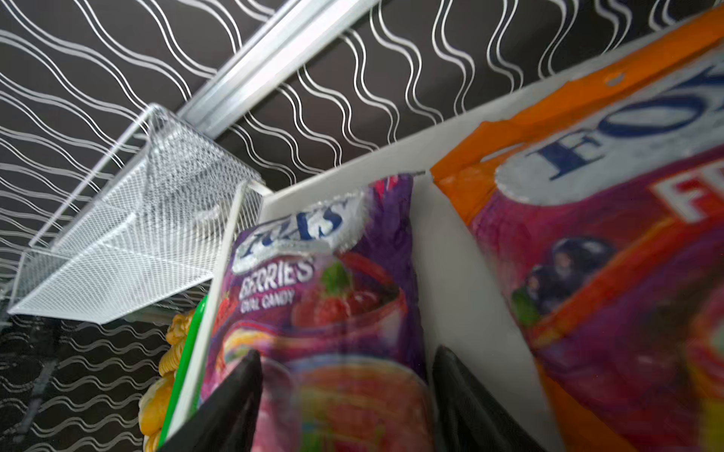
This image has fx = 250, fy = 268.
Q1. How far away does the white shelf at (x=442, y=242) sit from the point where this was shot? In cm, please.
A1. Approximately 11.8cm.

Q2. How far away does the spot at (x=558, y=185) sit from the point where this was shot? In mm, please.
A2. The spot at (x=558, y=185) sits about 77mm away.

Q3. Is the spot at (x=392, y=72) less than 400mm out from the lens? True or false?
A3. true

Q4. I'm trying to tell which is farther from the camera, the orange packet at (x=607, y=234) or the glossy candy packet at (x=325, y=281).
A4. The glossy candy packet is farther.

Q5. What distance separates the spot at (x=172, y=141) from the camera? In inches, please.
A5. It's 8.5in away.

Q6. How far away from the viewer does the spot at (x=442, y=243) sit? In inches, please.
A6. That's 4.6in.

